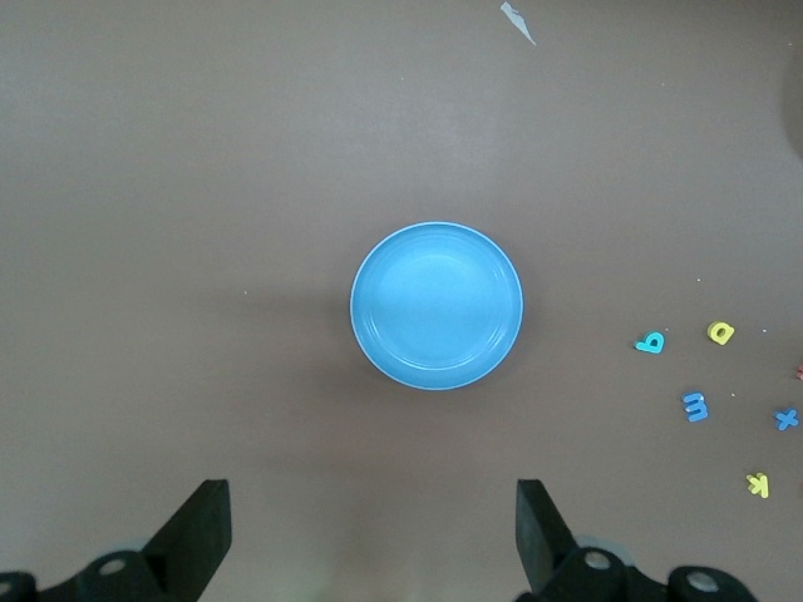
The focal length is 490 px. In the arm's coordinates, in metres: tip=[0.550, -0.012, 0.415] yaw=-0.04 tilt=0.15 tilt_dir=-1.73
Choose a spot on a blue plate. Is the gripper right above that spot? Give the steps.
Blue plate: pixel (434, 305)
Going straight down, the gripper lands at: (402, 277)
Offset right in the picture ≈ 0.037 m
Offset up in the picture ≈ -0.035 m
Picture right, in the arm's axes = (cos(yaw), sin(yaw)) = (cos(-0.04), sin(-0.04)) = (0.999, -0.040)
Picture up, in the arm's axes = (-sin(yaw), cos(yaw)) = (0.040, 0.999)
Move = offset right * picture right + offset up * picture up = 0.037 * (0.999, -0.040) + (-0.035) * (0.040, 0.999) = (0.036, -0.036) m
Target = tip + move = (0.550, -0.012) + (0.036, -0.036) = (0.586, -0.048) m
Distance to move = sqrt(0.036^2 + (-0.036)^2) = 0.051 m
Lined up (within 0.02 m)? 0.051 >= 0.02, so no
